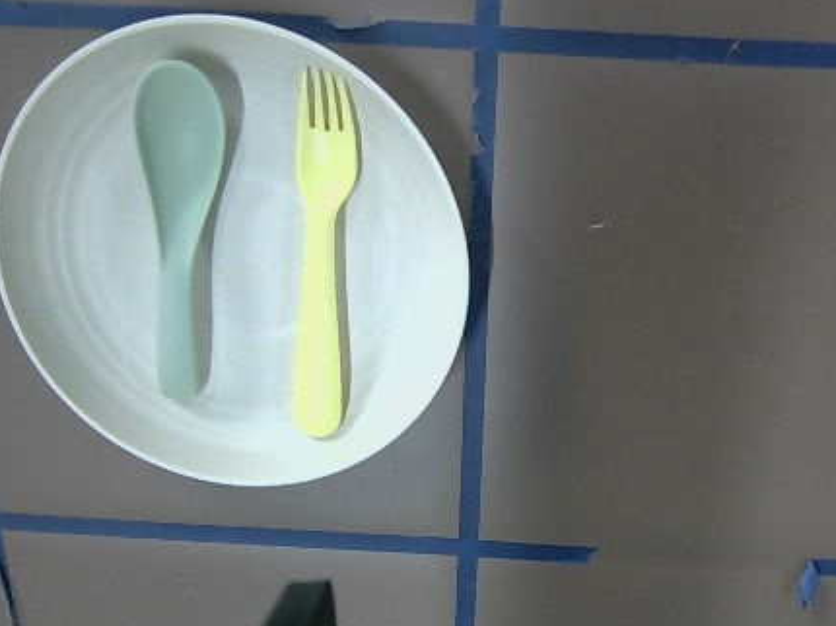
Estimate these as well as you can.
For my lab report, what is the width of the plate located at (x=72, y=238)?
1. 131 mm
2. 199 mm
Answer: 2. 199 mm
